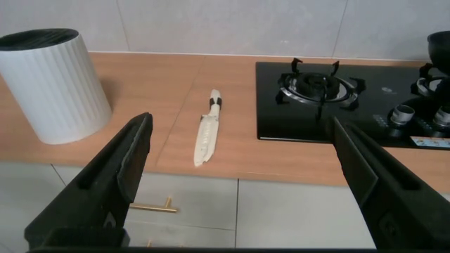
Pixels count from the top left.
- For a 5.1 cm opening, is the knife near x=208, y=131 narrow enough? (Y/N)
= Y
- What's the as-the-crow-flies distance from the knife near x=208, y=131 to the holder near x=52, y=83? (Unit: centimetres) Leave out the unit.
= 29.6
- What's the camera's distance to the knife near x=208, y=131? (Unit: centimetres) Leave out the unit.
= 44.8
